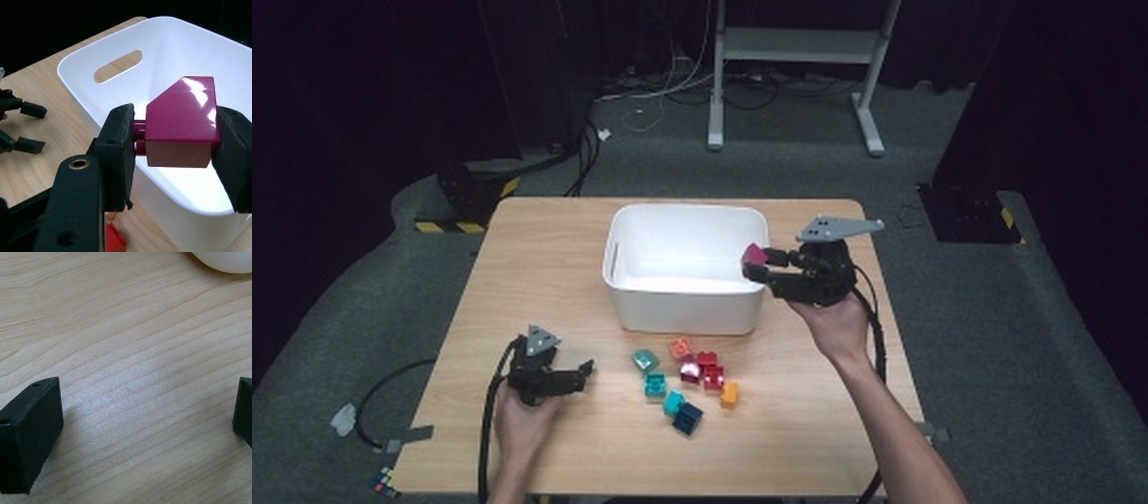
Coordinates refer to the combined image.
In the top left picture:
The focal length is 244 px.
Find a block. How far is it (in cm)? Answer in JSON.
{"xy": [180, 121], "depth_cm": 9.8}
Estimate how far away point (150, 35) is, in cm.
35.7
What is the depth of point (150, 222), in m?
0.296
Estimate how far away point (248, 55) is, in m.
0.273
